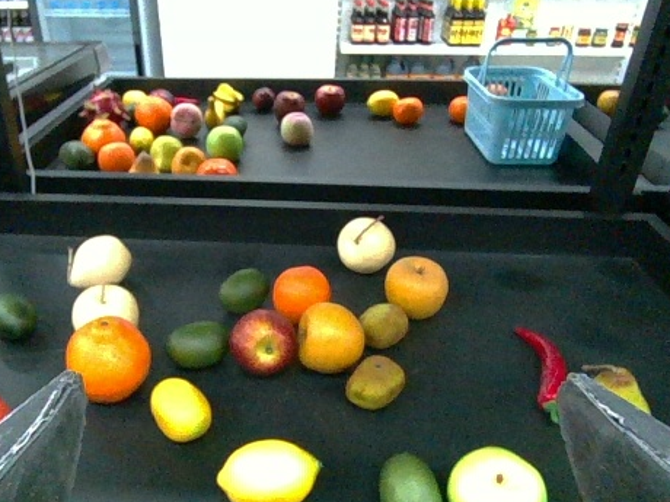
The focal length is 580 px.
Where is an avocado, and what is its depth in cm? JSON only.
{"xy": [410, 498], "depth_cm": 52.5}
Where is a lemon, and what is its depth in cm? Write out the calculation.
Position in the image: (270, 476)
Edge pixels: (232, 453), (304, 501)
Size in pixels = sqrt((304 - 232)^2 + (501 - 453)^2) = 87 px
Real size ≈ 8.0 cm
Distance = focal length * real size / size in pixels = 580 * 8.0 / 87 = 53.3 cm
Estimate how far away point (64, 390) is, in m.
0.095
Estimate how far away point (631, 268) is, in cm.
95.8
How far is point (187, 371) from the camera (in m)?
0.733
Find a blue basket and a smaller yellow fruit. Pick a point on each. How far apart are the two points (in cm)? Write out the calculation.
Blue basket: at (520, 111), depth ≈ 139.8 cm
Smaller yellow fruit: at (179, 409), depth ≈ 61.6 cm
Difference across the image ≈ 87.8 cm
Depth difference = 139.8 - 61.6 = 78.2 cm
Total distance = sqrt(difference across the image^2 + depth difference^2) = sqrt(87.8^2 + 78.2^2) = 117.6 cm
